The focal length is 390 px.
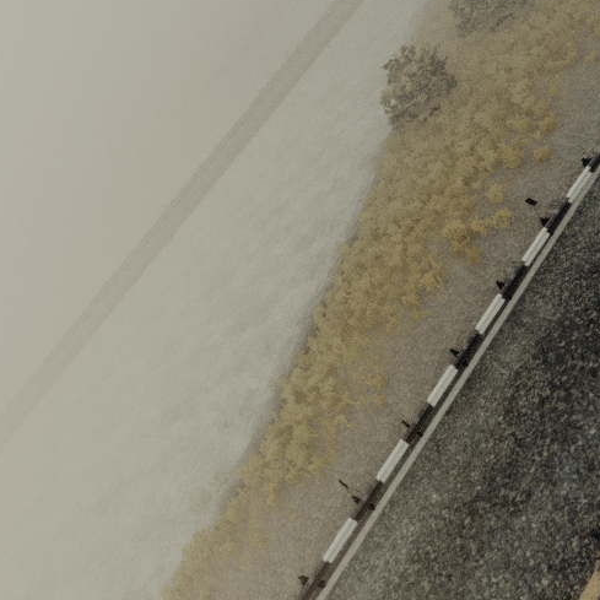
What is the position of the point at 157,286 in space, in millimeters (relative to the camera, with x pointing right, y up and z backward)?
(-11146, 1189, -30326)

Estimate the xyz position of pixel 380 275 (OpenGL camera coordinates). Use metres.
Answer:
(2.79, 0.92, -13.68)

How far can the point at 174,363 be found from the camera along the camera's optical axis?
21.5 m

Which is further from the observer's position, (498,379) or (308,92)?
(308,92)

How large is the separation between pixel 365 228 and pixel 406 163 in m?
3.81

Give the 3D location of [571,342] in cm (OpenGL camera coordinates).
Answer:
(566, -85, -851)

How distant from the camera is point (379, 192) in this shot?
619 inches

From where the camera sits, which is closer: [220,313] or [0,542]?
[220,313]

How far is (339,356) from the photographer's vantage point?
517 inches

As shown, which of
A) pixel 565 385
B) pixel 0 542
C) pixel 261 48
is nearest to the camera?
pixel 565 385

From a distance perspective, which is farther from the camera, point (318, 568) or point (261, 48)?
point (261, 48)

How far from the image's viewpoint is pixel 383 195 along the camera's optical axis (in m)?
16.0

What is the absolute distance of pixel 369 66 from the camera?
24.9m

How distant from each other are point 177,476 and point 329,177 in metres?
15.8

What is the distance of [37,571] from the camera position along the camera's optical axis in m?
19.7

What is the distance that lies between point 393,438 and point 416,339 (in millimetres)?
2766

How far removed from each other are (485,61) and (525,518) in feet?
56.4

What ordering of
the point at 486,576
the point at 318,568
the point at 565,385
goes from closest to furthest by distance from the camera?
the point at 486,576, the point at 565,385, the point at 318,568

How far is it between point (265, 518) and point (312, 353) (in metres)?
5.11

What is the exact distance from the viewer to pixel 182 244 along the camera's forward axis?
3158 cm

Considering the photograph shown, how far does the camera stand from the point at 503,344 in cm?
949

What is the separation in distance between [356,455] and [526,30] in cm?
1729
